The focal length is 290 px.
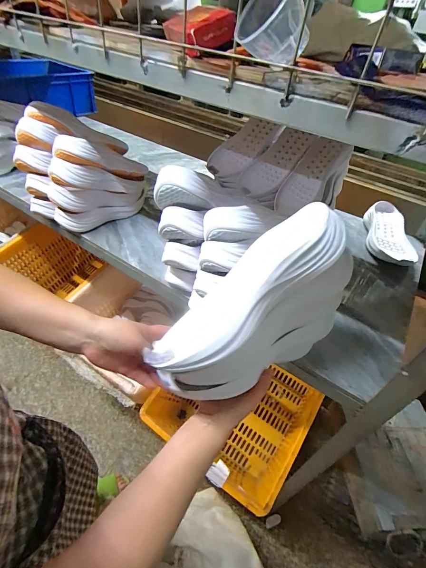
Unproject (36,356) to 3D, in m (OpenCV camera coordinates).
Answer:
(-0.893, 0.364, 1.459)

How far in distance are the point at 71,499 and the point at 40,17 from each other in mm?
876

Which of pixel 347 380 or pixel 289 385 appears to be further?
pixel 289 385

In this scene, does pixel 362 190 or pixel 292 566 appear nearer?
pixel 292 566

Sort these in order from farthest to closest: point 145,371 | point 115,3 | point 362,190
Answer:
point 362,190, point 115,3, point 145,371

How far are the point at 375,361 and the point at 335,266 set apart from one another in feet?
0.892

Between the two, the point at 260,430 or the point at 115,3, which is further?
the point at 260,430

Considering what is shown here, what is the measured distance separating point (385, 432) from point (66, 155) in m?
1.274

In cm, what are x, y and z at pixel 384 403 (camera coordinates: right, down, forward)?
(26.0, 18.1, 43.7)

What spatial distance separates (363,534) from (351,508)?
0.078 meters

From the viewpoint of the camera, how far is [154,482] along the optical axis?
13.11 inches

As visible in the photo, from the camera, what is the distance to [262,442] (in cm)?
118.7

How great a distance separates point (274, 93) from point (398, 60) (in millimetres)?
185

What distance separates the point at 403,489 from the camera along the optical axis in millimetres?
883

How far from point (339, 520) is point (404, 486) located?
361mm

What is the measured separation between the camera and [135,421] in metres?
1.302

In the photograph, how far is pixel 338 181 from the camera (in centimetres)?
78.0

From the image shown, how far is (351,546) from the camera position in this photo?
1058mm

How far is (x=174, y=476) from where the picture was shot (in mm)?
340

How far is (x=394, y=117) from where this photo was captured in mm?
262

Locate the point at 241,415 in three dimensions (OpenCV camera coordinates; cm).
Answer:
(4.0, 18.3, 40.4)

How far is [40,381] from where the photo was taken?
1411 mm

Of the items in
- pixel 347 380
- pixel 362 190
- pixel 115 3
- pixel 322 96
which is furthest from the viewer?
pixel 362 190
